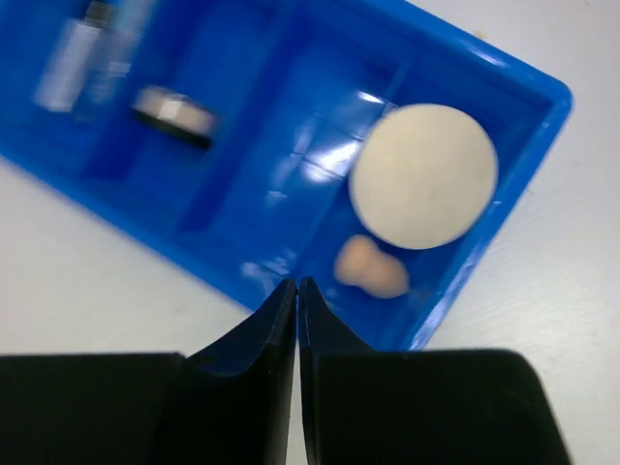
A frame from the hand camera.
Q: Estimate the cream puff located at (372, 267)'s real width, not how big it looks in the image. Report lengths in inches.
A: 1.2 inches
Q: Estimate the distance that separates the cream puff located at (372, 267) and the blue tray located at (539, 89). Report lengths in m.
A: 0.143 metres
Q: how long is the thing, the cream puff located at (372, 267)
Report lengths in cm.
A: 5.4 centimetres
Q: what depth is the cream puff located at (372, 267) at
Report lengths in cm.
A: 26.7 centimetres
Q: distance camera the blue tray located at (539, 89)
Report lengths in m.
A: 0.200 metres
